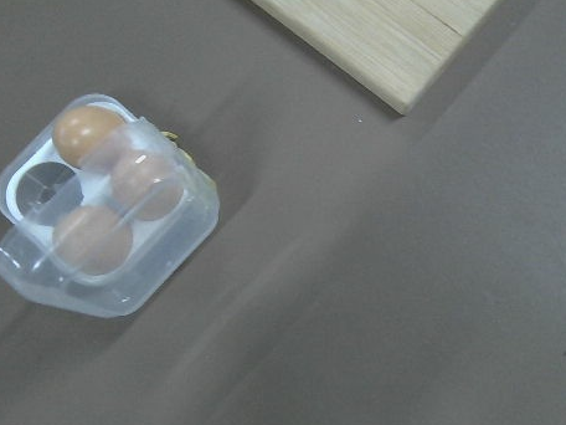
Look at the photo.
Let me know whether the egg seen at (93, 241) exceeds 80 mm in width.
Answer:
No.
